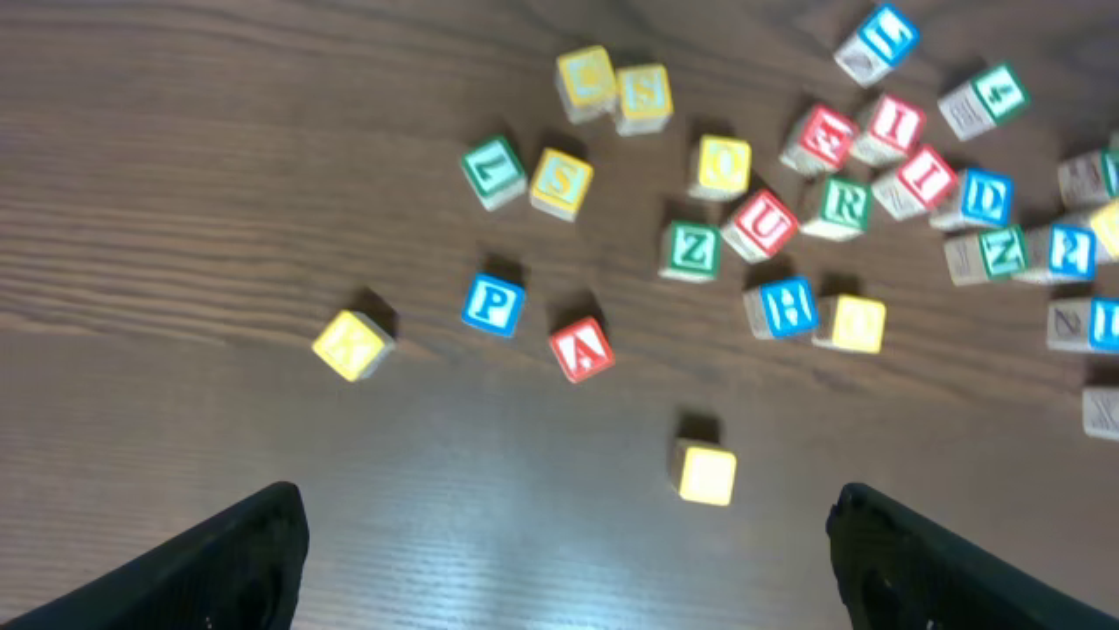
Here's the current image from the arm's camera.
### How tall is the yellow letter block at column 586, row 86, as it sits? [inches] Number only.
1.2

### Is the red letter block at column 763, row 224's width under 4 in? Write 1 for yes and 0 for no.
1

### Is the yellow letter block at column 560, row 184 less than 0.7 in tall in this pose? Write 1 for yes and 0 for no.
0

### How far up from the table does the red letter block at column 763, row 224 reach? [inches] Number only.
1.2

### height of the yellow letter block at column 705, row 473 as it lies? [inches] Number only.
1.2

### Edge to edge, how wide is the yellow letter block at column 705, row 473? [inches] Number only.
1.3

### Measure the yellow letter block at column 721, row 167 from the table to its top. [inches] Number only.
1.2

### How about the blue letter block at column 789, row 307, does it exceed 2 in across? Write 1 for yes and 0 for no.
0

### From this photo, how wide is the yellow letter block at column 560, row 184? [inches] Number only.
1.2

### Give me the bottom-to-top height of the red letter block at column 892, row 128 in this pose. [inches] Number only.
1.2

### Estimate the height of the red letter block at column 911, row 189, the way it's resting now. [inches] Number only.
1.2

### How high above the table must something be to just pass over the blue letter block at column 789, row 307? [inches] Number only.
1.2

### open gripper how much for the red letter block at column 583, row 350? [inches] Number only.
1.2

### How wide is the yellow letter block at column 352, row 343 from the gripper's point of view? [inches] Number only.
1.4

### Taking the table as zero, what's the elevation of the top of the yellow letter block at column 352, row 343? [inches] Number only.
1.2

